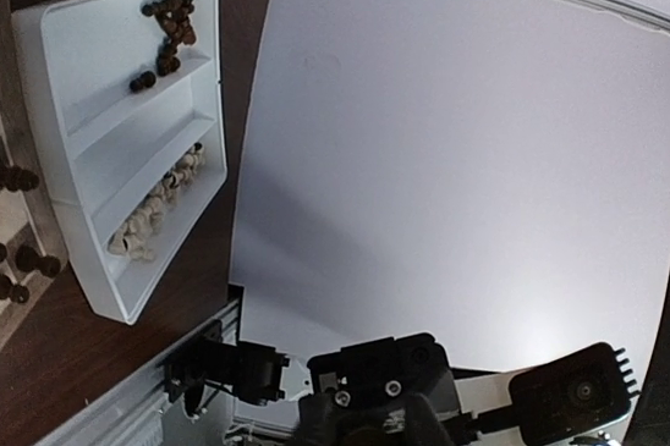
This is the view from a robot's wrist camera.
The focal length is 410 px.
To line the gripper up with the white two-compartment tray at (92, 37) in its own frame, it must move 0.097 meters up.
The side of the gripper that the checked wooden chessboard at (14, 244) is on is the left.
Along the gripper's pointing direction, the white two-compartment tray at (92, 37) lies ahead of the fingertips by 0.229 meters.
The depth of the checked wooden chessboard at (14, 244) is 0.192 meters.
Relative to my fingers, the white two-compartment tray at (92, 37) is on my left.
